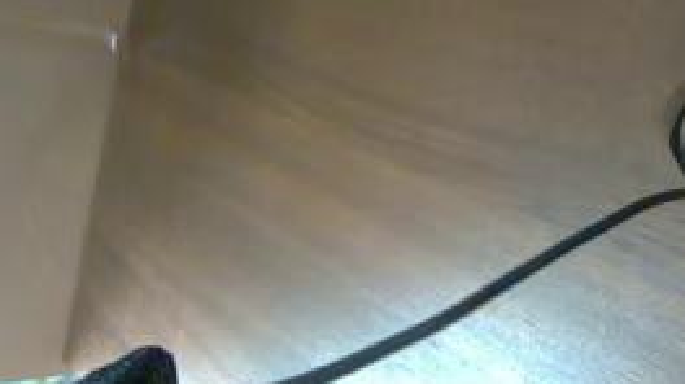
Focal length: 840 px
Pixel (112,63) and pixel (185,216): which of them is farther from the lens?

pixel (112,63)

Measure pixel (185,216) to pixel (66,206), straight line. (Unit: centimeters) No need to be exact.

~23cm

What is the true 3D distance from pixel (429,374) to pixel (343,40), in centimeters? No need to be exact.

~26cm

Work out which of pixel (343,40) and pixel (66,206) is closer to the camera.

pixel (343,40)

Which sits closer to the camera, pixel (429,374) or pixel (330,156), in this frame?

pixel (429,374)

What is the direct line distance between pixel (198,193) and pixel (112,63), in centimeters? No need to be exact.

~25cm

